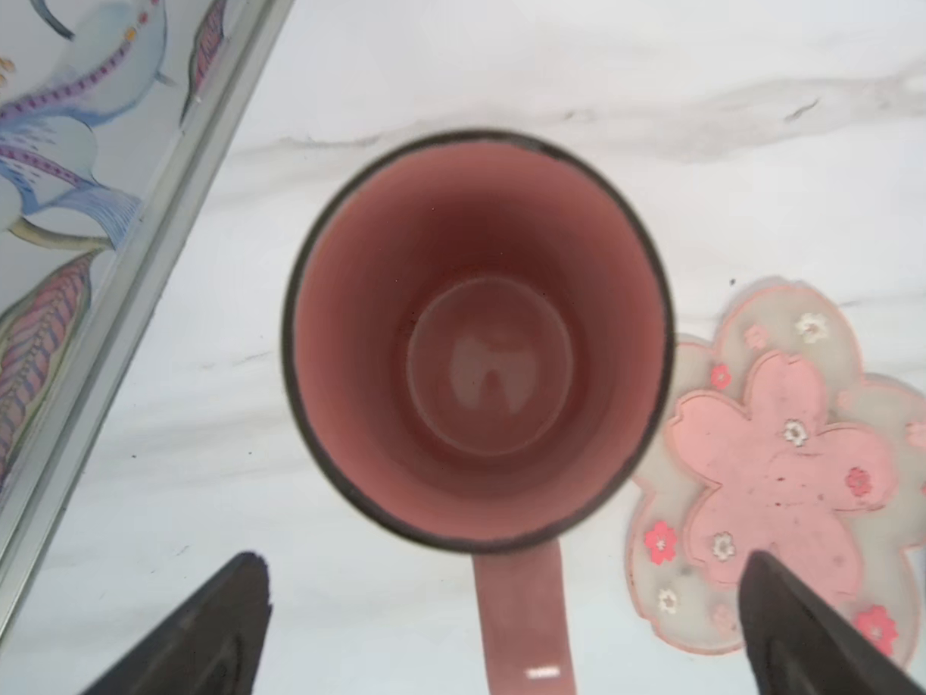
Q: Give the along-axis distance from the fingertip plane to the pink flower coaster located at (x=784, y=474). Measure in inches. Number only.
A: 4.1
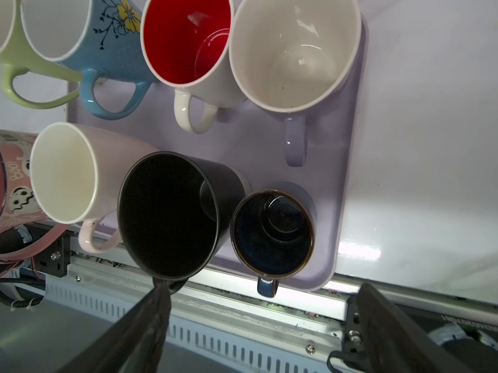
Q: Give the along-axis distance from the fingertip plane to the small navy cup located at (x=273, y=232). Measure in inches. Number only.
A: 4.4
